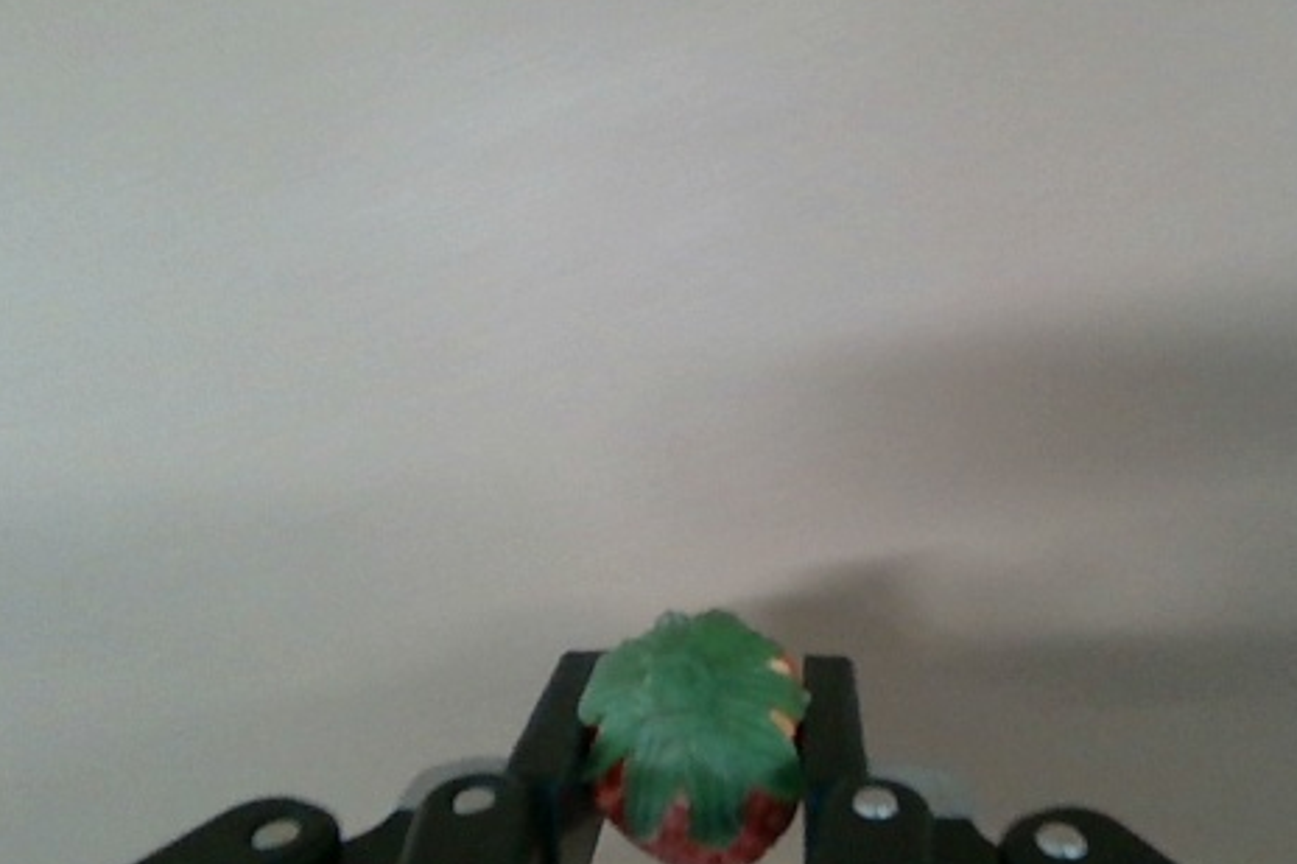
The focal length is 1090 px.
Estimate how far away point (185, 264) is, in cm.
21.3
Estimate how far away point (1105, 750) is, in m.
0.19
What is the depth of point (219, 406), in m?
0.21
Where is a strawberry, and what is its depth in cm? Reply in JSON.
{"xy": [691, 711], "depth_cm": 13.2}
